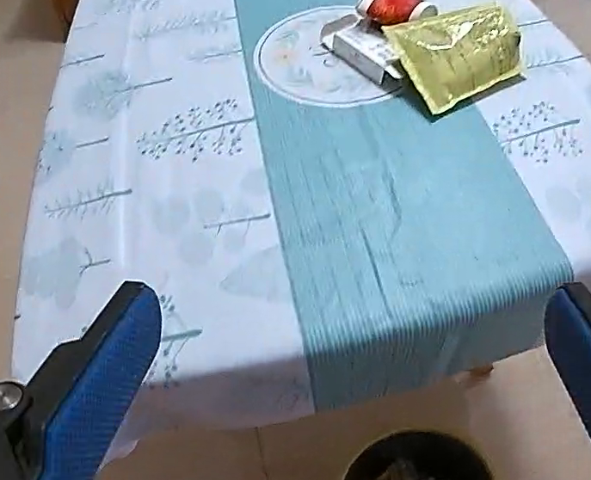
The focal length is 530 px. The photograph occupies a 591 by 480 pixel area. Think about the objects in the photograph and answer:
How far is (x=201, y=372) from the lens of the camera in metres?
0.387

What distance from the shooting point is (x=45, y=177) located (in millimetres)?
511

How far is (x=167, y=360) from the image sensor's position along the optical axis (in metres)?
0.391

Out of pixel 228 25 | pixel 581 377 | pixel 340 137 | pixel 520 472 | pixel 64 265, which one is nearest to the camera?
pixel 581 377

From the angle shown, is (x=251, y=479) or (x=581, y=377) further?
(x=251, y=479)

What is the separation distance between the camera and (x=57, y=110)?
575mm

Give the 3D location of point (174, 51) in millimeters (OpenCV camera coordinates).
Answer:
(-155, -229, 620)

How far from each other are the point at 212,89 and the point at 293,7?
19.0 cm

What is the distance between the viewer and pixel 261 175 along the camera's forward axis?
490 millimetres

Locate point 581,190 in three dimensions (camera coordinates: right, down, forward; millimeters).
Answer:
(266, -39, 445)

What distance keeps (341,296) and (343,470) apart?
1.365ft

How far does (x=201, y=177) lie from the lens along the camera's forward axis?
0.495 m

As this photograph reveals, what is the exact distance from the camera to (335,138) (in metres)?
0.511

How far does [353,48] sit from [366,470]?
645mm

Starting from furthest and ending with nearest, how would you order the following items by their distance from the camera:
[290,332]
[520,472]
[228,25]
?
1. [520,472]
2. [228,25]
3. [290,332]

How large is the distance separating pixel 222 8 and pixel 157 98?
0.196m

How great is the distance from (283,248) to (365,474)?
0.552 meters

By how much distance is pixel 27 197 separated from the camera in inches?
55.02

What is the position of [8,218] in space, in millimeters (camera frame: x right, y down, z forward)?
(-818, -28, 1356)

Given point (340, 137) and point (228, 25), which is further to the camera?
point (228, 25)

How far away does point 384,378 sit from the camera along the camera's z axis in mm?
453

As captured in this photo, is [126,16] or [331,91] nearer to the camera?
[331,91]

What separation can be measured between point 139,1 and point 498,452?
99.5cm
